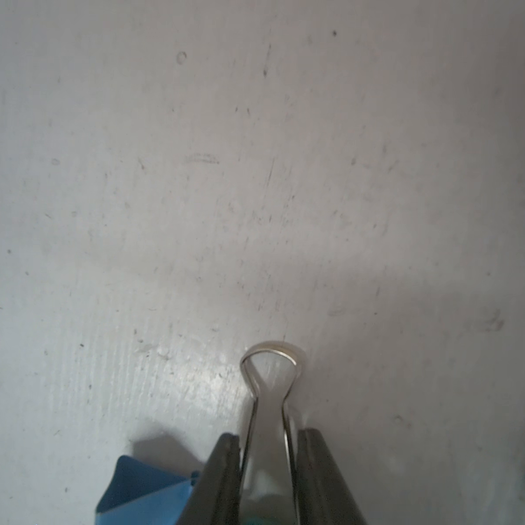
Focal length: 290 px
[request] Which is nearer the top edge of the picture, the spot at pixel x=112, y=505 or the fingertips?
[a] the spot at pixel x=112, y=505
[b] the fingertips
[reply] b
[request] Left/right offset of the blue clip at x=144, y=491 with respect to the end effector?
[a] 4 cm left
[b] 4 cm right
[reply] a
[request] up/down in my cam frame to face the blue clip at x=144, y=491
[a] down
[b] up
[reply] a
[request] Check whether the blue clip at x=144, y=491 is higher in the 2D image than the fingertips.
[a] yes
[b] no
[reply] b
